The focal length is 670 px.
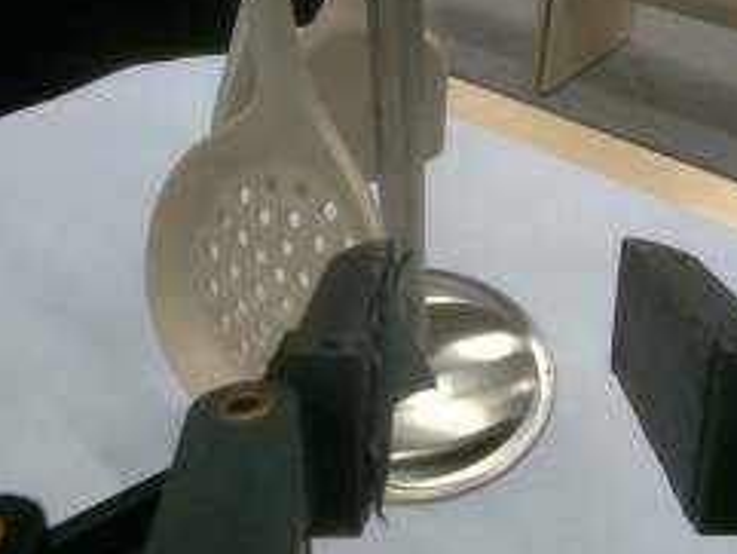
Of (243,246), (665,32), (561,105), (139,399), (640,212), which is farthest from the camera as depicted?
(665,32)

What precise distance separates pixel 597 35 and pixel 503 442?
6.339 ft

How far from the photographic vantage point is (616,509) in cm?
27.9

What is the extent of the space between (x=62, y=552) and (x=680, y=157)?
1810 millimetres

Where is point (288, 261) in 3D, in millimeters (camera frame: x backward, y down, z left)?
(-218, -5, 25)

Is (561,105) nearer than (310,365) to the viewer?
No

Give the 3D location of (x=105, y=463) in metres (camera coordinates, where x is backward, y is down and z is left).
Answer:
(-0.311, 0.082, 0.114)

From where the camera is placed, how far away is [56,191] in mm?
459

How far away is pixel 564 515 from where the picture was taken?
27.9 cm

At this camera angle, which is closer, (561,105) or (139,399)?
(139,399)

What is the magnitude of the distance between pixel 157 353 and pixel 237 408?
0.299 m

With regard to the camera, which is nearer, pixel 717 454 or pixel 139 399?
pixel 717 454

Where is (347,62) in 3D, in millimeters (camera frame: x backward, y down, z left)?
(-262, -85, 8)

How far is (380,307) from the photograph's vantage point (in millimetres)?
92

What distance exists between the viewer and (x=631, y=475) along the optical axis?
28.9 cm

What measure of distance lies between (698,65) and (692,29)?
288 millimetres

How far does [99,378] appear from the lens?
0.346 meters

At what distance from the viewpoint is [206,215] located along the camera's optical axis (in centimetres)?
23.3

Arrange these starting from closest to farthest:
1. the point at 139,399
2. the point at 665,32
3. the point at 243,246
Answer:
1. the point at 243,246
2. the point at 139,399
3. the point at 665,32

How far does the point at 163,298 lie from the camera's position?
24.8 centimetres

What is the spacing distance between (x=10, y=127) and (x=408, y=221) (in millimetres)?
385

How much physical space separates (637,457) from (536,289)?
0.377 feet

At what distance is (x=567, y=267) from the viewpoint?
390 millimetres
